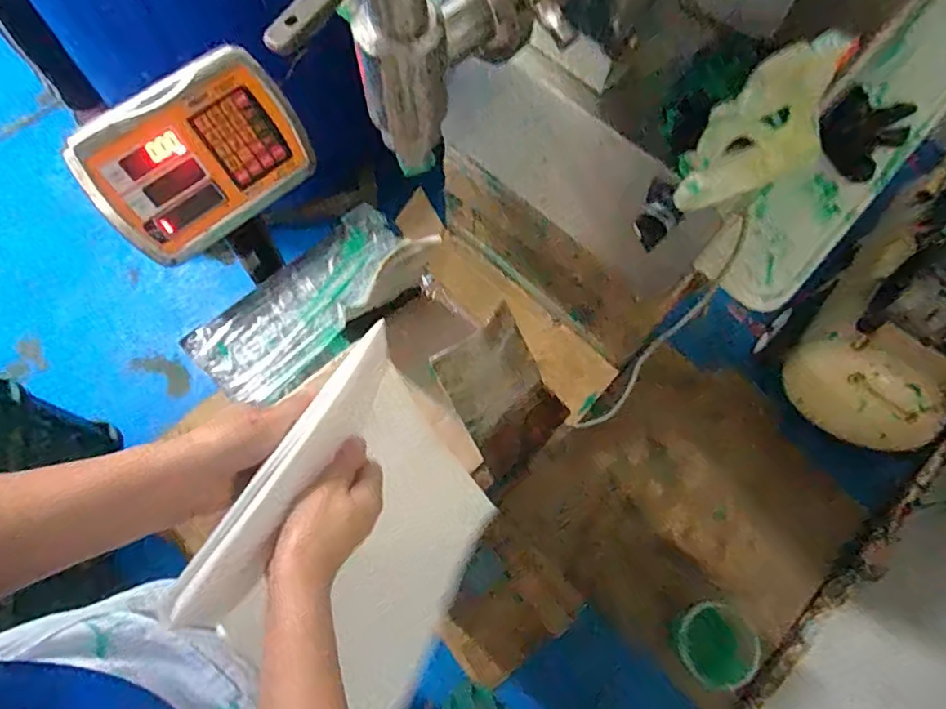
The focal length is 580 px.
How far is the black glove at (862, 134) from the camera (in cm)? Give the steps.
Opposite edges: (914, 103), (844, 178)
Real span ≈ 10.5 cm
Span in the image = √((914 - 844)² + (178 - 103)²) = 103 px
Distance = focal length × real span / span in the image = 580 × 10.5 / 103 = 59.1 cm
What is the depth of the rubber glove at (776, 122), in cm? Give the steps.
Opposite edges: (677, 209), (856, 39)
Real span ≈ 16.4 cm
Span in the image = √((856 - 677)² + (209 - 39)²) = 247 px
Distance = focal length × real span / span in the image = 580 × 16.4 / 247 = 38.5 cm
